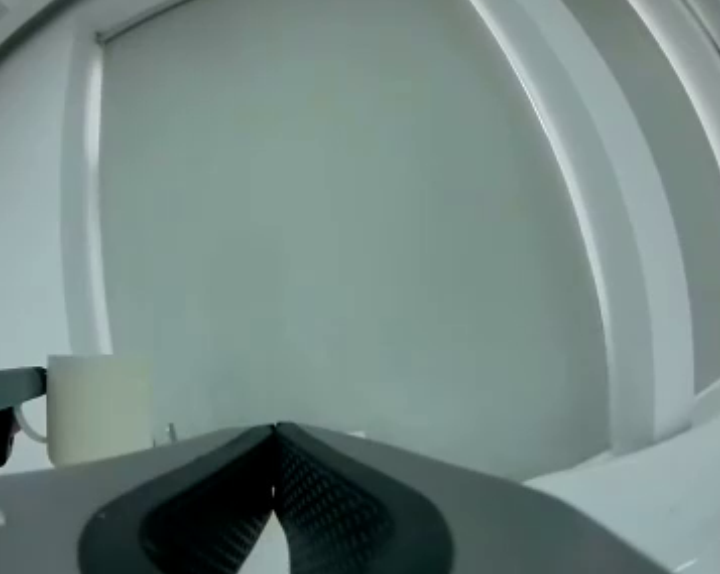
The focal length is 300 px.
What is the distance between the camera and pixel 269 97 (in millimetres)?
982

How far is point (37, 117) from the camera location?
723 mm

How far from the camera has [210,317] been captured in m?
0.896

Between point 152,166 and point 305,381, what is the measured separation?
979 millimetres

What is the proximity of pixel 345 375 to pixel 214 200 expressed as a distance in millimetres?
725

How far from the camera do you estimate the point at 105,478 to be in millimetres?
52

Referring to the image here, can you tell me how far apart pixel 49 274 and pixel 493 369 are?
1.506m

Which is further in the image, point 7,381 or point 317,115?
point 317,115

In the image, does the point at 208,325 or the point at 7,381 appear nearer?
the point at 7,381

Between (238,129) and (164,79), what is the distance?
1.654ft

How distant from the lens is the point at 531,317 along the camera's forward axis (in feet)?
3.131

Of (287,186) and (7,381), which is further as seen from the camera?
(287,186)

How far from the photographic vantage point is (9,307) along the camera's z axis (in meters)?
0.673

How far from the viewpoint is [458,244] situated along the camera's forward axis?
3.158 feet

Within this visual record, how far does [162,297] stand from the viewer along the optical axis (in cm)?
89.0

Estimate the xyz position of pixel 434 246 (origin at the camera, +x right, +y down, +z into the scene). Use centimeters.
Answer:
(23.2, -12.3, 95.8)

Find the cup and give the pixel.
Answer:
[99, 403]

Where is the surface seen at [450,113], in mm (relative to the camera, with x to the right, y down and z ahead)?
(342, -601, 1008)
